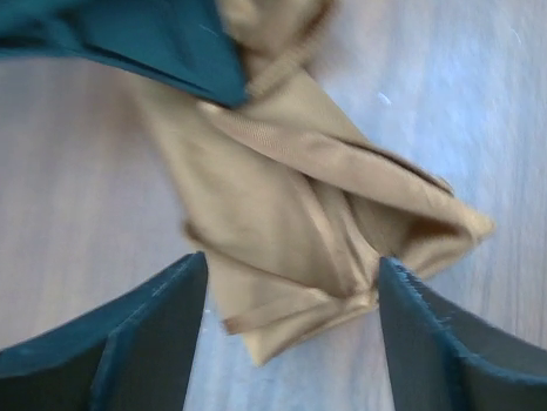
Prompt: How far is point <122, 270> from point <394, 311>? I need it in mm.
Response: 177

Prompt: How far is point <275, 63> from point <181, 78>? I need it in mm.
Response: 47

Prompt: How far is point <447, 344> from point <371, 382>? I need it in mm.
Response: 171

